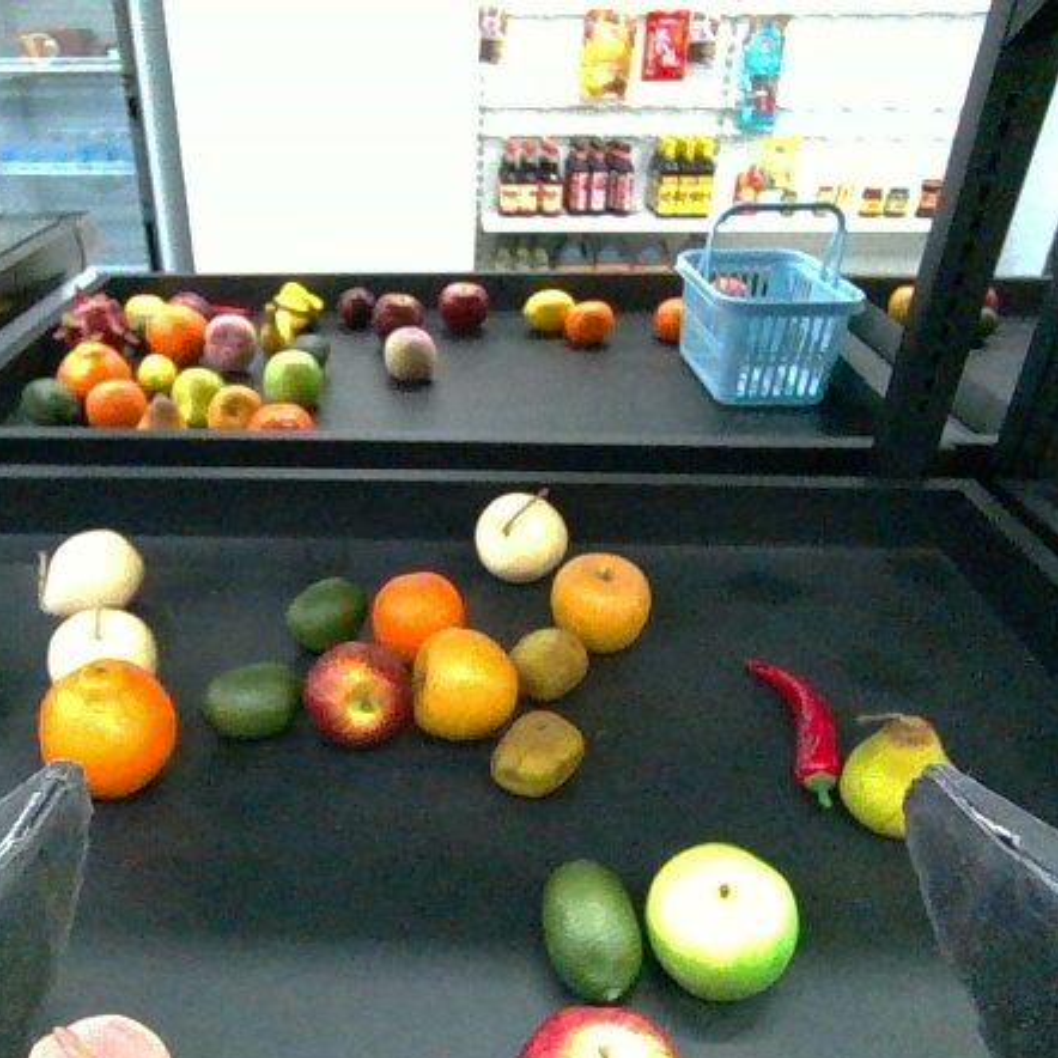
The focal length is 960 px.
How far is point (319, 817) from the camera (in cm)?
69.3
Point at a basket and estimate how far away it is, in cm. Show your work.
Location: (759, 348)
Endpoints: (685, 305), (862, 305)
Span in the image = 862 - 685 = 177 px
Physical span ~ 27.6 cm
Distance = focal length * physical span / span in the image = 960 * 27.6 / 177 = 149.7 cm
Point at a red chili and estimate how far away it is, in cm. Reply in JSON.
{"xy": [819, 764], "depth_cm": 70.6}
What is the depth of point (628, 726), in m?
0.778
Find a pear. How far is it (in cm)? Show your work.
Location: (882, 767)
Endpoints: (855, 817), (921, 719)
Span in the image = sqrt((921 - 855)**2 + (817 - 719)**2) = 118 px
Physical span ~ 8.3 cm
Distance = focal length * physical span / span in the image = 960 * 8.3 / 118 = 67.5 cm
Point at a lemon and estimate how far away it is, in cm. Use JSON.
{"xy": [546, 309], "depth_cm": 178.4}
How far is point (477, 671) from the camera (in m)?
0.739
